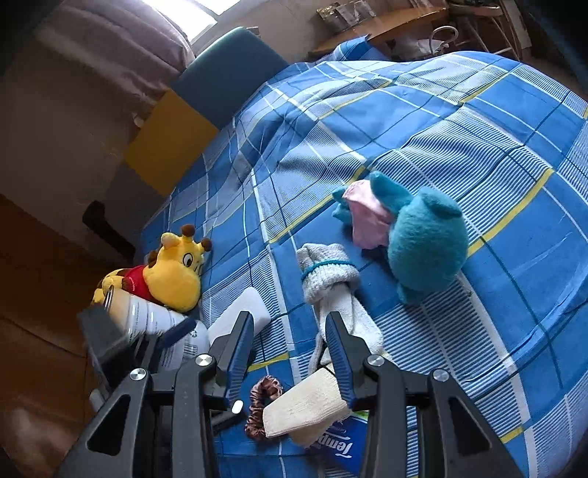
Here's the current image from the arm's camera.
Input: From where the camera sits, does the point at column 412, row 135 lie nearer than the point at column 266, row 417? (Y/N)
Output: N
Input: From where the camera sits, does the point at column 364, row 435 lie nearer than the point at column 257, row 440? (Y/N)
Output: Y
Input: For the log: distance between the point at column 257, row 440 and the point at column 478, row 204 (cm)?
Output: 32.6
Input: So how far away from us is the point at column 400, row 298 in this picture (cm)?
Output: 16.5
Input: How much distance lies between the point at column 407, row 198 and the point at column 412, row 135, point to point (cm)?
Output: 15.1
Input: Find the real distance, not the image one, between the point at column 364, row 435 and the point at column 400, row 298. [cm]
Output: 11.1
